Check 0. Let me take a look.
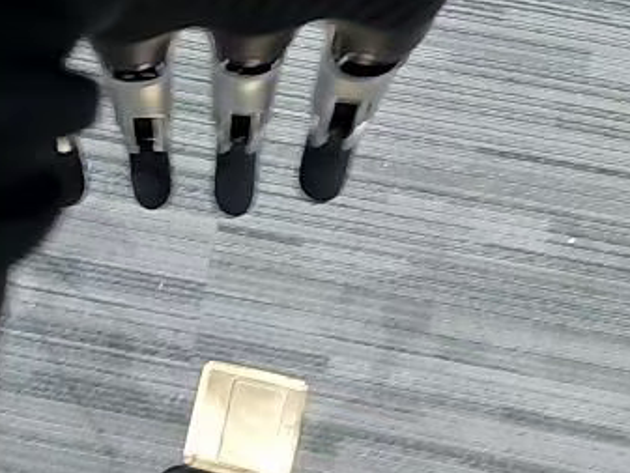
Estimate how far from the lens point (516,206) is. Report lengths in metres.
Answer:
Around 0.655 meters.
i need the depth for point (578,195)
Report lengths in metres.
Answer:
Approximately 0.667 meters.
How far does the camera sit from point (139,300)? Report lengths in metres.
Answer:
Close to 0.574 meters.
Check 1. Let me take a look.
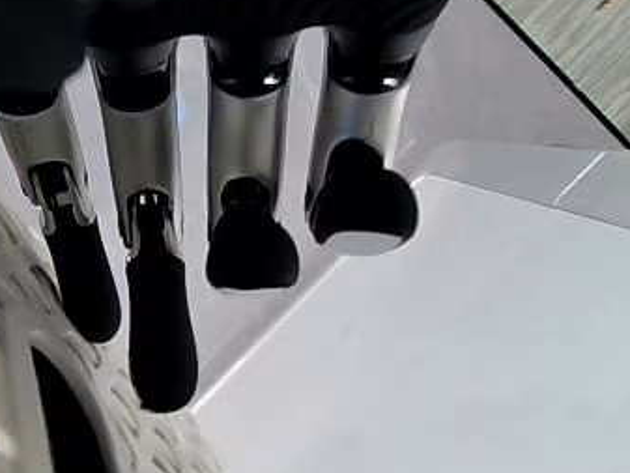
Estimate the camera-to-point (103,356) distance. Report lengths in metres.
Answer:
Estimated at 0.120 meters.
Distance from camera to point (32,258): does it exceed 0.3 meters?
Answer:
No.
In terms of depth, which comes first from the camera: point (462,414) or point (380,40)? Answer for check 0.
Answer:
Point (380,40) is in front.
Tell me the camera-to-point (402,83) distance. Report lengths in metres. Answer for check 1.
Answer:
0.116 meters or so.
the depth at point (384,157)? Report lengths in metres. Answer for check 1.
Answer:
It's about 0.122 meters away.
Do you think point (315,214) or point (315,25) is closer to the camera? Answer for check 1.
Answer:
It looks like point (315,25) is nearer.
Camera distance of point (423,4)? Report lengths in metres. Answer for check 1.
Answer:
The camera is 0.090 meters from point (423,4).
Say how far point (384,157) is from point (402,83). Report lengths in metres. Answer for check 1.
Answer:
Close to 0.013 meters.
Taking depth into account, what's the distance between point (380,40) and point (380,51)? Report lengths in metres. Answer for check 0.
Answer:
Somewhere around 0.012 meters.
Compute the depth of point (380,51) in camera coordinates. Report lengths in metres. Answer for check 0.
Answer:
About 0.135 meters from the camera.
